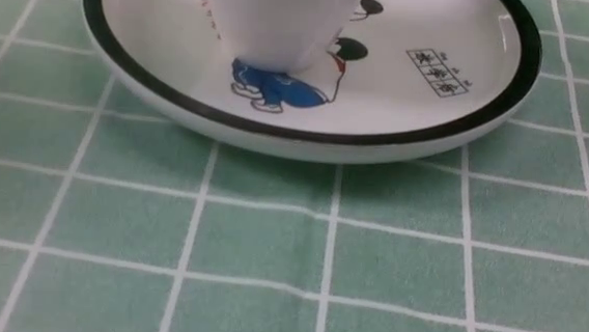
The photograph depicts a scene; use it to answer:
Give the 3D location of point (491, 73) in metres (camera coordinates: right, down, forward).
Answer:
(0.083, -0.039, 0.403)

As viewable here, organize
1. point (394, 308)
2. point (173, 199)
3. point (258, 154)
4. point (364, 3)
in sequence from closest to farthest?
1. point (394, 308)
2. point (173, 199)
3. point (258, 154)
4. point (364, 3)

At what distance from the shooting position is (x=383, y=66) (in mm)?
410

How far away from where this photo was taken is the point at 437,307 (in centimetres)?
30.9

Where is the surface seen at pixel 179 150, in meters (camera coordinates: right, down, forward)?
(-0.043, -0.006, 0.357)

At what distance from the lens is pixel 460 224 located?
34.4 cm

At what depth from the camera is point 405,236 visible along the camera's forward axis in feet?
1.102

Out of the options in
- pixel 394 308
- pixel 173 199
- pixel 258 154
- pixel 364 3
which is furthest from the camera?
pixel 364 3

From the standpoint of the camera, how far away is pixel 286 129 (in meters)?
0.338

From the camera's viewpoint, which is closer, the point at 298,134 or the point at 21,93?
the point at 298,134

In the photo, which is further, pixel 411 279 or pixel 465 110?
pixel 465 110

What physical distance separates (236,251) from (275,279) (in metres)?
0.018

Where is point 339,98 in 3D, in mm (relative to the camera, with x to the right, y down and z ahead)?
(18, -28, 386)

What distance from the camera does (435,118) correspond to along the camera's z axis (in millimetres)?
382

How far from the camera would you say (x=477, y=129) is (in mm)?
356

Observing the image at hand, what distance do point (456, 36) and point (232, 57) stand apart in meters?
0.104

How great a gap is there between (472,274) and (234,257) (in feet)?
0.270

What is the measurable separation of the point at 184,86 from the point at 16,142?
0.070 meters

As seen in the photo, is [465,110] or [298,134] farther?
[465,110]

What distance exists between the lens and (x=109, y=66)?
355mm

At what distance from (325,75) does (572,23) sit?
0.148 meters

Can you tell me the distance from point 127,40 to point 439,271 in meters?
0.157

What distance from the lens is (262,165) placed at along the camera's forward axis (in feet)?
1.169
